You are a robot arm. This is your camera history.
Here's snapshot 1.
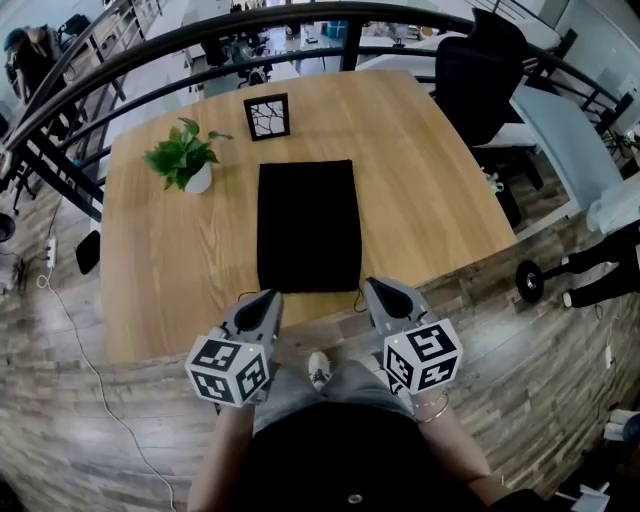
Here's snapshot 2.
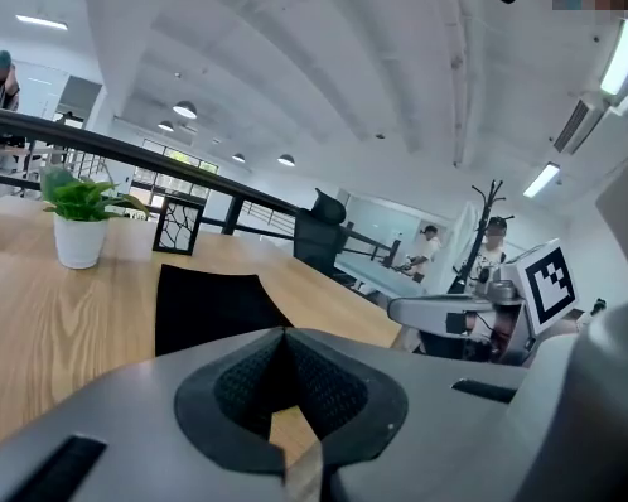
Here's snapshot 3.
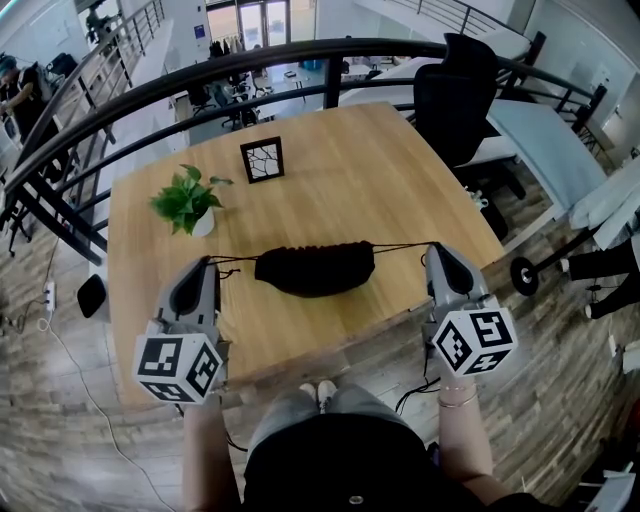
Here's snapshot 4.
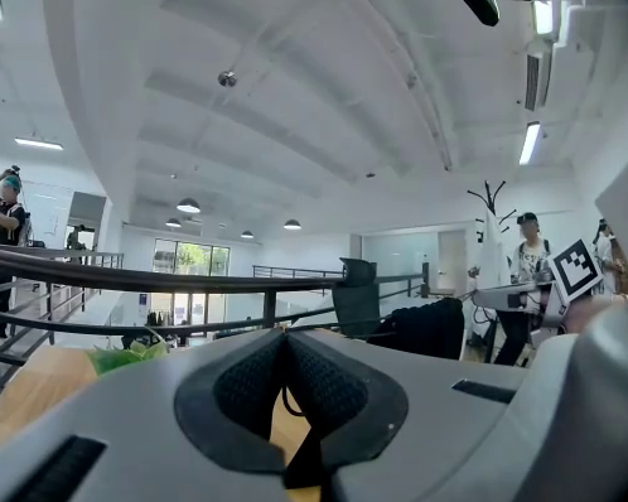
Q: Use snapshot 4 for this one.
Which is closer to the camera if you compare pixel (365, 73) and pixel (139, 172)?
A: Pixel (365, 73)
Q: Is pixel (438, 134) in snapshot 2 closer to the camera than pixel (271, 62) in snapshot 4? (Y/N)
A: N
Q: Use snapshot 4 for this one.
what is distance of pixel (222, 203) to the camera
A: ~5.80 metres
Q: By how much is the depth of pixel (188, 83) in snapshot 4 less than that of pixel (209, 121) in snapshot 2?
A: 2.94 metres
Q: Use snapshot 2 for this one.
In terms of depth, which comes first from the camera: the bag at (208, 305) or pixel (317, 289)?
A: The bag at (208, 305)
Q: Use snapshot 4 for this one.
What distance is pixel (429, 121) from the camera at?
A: ~2.52 metres
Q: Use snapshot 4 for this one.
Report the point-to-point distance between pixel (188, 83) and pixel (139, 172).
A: ~3.11 metres
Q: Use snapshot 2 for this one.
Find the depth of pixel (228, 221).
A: ~0.94 metres
